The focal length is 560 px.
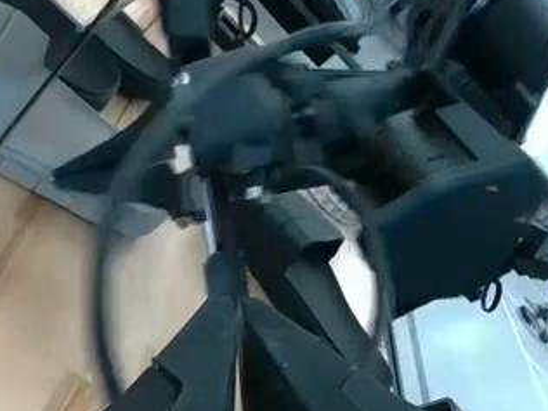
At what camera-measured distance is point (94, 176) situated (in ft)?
0.956

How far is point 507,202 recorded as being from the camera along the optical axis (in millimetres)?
233

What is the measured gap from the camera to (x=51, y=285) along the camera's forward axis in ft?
0.914

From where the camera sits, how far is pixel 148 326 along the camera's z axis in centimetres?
31.8

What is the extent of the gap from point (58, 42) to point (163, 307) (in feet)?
0.644

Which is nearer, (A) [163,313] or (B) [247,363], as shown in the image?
(B) [247,363]

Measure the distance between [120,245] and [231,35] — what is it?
461 millimetres

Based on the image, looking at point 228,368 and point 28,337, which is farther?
point 28,337

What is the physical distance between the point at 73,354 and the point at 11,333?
0.034 m

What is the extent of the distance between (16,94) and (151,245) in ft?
0.421

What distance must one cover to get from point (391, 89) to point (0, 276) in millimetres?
209

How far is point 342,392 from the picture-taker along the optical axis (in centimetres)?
6.8

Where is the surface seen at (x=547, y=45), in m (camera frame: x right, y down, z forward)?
(0.120, -0.071, 0.273)

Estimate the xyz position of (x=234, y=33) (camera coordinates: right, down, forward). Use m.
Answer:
(-0.054, -0.225, 0.744)

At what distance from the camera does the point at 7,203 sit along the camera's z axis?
0.934 ft

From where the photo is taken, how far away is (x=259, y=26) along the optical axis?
88.0 centimetres

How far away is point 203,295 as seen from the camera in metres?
0.378

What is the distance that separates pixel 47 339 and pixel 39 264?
43mm

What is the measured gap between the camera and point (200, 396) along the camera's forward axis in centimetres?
6.5

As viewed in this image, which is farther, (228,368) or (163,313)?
(163,313)

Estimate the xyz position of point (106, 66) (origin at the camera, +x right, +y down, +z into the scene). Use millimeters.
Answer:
(-130, -107, 422)
